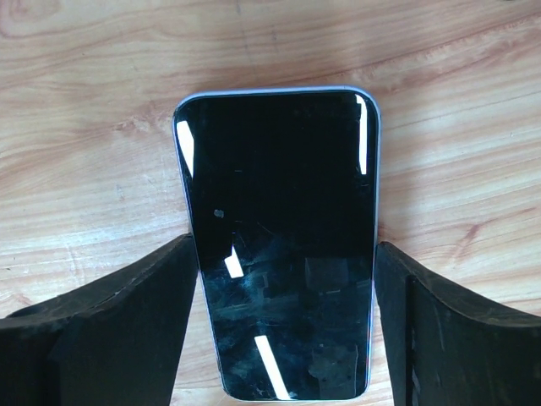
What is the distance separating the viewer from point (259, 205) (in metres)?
0.138

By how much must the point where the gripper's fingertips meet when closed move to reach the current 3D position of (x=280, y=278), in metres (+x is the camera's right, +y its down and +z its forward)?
(-0.002, 0.014, 0.001)

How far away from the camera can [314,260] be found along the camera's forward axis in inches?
5.73

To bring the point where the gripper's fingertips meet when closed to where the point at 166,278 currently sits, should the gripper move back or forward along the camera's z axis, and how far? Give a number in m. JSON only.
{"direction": "back", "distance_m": 0.032}

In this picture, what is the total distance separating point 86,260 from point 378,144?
131 millimetres

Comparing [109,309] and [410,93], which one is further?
[410,93]

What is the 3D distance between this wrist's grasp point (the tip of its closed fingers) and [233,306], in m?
0.036

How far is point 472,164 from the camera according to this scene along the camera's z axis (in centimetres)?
13.2

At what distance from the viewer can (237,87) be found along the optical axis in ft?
0.421

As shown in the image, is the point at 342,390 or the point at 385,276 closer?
the point at 385,276

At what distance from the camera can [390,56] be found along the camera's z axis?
0.394 ft

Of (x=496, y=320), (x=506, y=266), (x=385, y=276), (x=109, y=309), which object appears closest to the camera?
(x=496, y=320)

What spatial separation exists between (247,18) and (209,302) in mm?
113

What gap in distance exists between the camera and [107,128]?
138mm

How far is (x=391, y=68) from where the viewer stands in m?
0.121

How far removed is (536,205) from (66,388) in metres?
0.162

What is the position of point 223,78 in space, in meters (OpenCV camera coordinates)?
(-0.016, -0.043, 0.128)

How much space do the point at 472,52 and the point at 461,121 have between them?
0.93 inches

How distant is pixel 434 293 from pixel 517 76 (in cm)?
8.9

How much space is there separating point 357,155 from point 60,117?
10.9 cm

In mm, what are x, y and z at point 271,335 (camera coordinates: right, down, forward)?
(1, 59, 162)

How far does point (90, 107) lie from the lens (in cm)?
13.6

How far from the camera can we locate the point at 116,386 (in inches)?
3.46

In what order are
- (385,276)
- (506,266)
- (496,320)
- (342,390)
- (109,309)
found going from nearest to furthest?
1. (496,320)
2. (109,309)
3. (385,276)
4. (506,266)
5. (342,390)

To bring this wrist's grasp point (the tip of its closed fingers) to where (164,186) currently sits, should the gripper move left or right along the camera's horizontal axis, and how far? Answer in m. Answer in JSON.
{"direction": "left", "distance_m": 0.048}

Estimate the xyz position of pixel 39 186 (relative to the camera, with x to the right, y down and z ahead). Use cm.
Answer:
(-9.1, -0.7, 15.0)
